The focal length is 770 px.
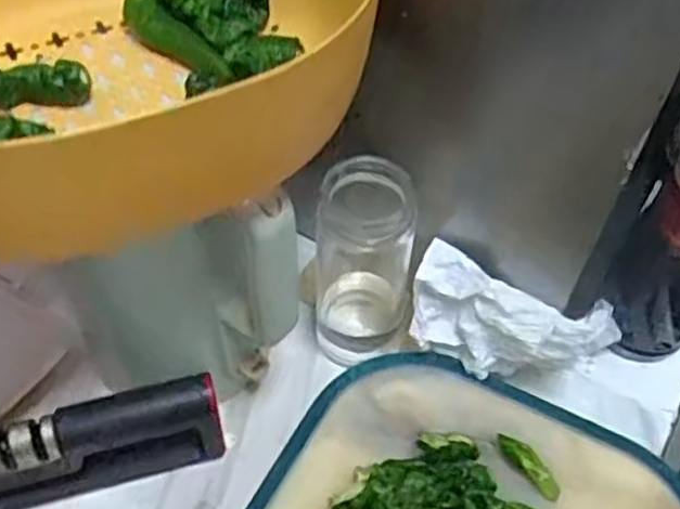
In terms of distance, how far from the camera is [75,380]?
0.60 meters

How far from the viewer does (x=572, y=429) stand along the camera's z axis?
0.58 m

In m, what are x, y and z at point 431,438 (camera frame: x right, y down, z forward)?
(0.065, 0.131, 0.546)

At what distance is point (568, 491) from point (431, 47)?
0.33m

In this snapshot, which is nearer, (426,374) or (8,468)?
(8,468)

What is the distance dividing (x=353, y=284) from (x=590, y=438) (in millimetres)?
218

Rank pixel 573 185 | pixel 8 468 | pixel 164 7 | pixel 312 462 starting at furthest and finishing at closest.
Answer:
pixel 573 185, pixel 312 462, pixel 8 468, pixel 164 7

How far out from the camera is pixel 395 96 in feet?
1.95

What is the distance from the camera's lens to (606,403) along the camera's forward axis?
603 mm

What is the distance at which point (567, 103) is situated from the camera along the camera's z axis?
0.56 meters

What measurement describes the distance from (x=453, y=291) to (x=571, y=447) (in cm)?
14.6

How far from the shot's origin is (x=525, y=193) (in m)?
0.63

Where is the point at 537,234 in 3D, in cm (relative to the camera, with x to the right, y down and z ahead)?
(17.1, -1.7, 66.0)

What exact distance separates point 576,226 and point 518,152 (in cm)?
8.6

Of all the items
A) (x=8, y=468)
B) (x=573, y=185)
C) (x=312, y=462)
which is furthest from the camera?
(x=573, y=185)

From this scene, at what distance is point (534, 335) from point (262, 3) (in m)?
0.30

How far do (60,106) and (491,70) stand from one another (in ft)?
0.98

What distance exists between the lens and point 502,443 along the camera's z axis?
0.56 metres

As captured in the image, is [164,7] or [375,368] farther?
[375,368]

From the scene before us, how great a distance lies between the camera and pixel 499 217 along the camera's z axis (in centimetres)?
66.1

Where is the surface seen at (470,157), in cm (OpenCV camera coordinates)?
(10.7, -8.0, 62.7)

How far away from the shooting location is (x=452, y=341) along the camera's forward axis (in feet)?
1.96
